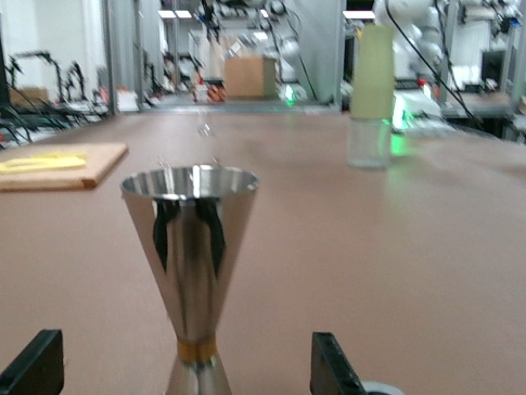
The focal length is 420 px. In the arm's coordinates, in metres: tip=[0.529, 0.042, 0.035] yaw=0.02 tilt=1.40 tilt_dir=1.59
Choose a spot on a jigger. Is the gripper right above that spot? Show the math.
Jigger: at (190, 230)
Going straight down, the gripper lands at: (190, 355)
Error right in the picture ~ 0.004 m
Error up in the picture ~ -0.016 m (measured in the arm's xy plane; from this camera angle, the point appears above the landing spot)
Picture right, in the arm's axes = (cos(yaw), sin(yaw)) = (cos(0.02), sin(0.02)) = (1.000, 0.020)
Picture up, in the arm's axes = (-sin(yaw), cos(yaw)) = (-0.020, 1.000)
Move = error right * picture right + error up * picture up = 0.004 * (1.000, 0.020) + (-0.016) * (-0.020, 1.000) = (0.004, -0.016) m
Target = tip + move = (0.529, 0.042) + (0.004, -0.016) = (0.533, 0.026) m
Distance to move = sqrt(0.004**2 + (-0.016)**2) = 0.016 m
Lined up (within 0.02 m)? 0.016 < 0.02, so yes
